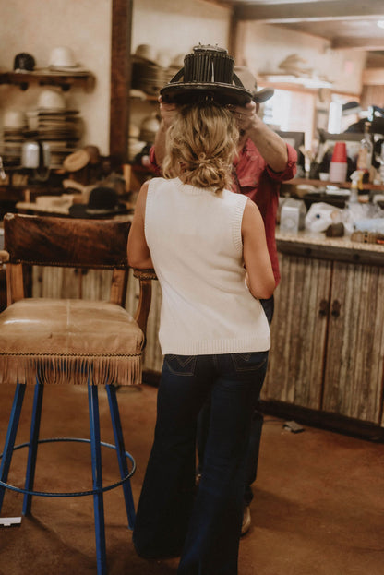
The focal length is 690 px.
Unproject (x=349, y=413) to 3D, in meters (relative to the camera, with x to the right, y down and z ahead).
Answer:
(0.79, 0.63, 3.48)

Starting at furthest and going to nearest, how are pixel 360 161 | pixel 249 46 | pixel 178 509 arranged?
pixel 249 46 > pixel 360 161 > pixel 178 509

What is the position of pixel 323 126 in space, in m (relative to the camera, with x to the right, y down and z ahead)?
(1.34, -1.63, 7.03)

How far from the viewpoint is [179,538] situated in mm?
2234

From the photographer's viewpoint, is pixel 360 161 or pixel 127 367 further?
pixel 360 161

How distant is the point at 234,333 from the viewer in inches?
74.3

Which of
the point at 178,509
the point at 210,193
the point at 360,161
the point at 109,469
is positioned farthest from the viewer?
the point at 360,161

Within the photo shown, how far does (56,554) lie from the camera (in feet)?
7.68

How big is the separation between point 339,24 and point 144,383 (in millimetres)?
4294

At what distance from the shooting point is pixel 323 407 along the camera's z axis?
3.54 meters

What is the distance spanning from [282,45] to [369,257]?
13.0 feet

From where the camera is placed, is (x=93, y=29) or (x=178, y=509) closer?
(x=178, y=509)

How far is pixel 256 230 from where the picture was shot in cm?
182

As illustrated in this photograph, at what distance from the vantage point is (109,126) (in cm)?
476

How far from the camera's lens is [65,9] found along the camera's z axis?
4.83 metres

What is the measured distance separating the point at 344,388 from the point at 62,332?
6.19ft

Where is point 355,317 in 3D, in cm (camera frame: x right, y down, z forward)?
(81, 15, 342)

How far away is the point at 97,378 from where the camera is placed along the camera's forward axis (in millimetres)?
2057

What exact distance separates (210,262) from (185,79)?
0.54m

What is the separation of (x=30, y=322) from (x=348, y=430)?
2066mm

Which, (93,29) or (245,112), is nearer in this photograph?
(245,112)

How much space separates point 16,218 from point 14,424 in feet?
2.22

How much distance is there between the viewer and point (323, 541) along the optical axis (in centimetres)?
252
